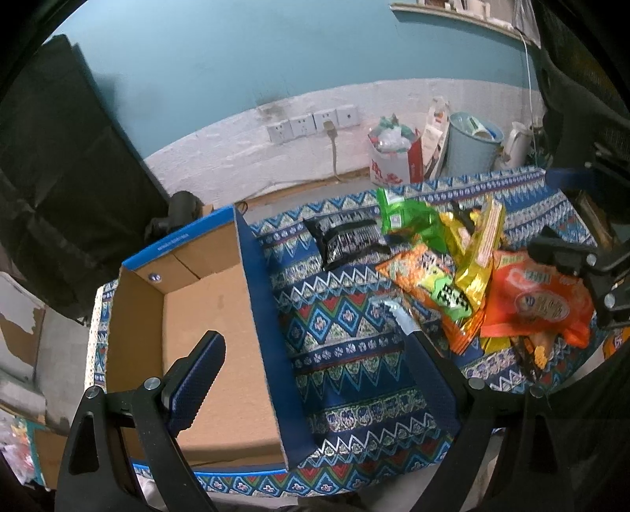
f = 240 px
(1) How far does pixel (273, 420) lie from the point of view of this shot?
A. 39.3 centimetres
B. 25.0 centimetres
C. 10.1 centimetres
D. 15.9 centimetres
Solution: B
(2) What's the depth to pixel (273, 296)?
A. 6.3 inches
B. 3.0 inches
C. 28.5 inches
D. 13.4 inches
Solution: D
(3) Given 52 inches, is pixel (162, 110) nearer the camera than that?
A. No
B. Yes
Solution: B
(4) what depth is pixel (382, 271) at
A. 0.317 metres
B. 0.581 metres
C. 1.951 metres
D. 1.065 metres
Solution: A
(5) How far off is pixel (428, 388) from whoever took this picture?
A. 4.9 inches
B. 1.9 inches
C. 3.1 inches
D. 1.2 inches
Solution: C
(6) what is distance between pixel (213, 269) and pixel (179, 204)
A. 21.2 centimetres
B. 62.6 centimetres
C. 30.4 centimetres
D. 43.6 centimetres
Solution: B
